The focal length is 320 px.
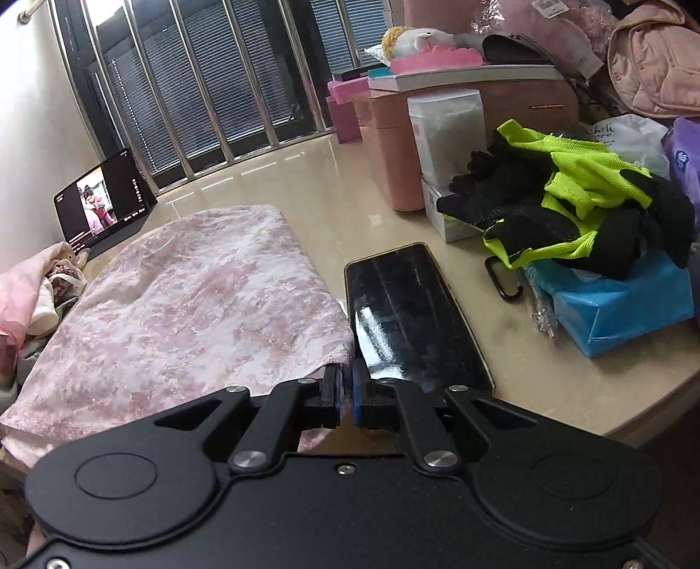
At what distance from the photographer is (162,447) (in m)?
0.053

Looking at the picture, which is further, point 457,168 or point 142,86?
point 142,86

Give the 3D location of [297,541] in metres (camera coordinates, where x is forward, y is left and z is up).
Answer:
(0.036, 0.007, -0.037)

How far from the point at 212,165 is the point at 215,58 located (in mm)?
314

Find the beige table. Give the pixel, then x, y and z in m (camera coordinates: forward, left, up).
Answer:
(350,197), at (0.398, -0.008, 0.108)

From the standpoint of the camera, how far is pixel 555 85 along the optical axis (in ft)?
0.802

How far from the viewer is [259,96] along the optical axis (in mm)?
726

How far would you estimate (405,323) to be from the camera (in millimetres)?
204

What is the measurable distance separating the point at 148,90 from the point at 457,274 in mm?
960

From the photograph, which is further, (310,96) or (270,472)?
(310,96)

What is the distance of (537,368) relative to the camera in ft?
0.510

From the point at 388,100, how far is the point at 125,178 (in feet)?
2.375

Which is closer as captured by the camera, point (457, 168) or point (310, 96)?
point (457, 168)

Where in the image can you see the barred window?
[193,88]

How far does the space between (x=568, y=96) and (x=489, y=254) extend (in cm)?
22.0

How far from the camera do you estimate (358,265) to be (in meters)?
0.266

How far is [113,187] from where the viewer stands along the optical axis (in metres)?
0.664

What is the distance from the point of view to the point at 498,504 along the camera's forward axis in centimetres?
4.0

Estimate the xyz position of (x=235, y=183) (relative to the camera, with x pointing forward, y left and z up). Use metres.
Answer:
(0.639, 0.227, 0.213)

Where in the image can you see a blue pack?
(613, 307)
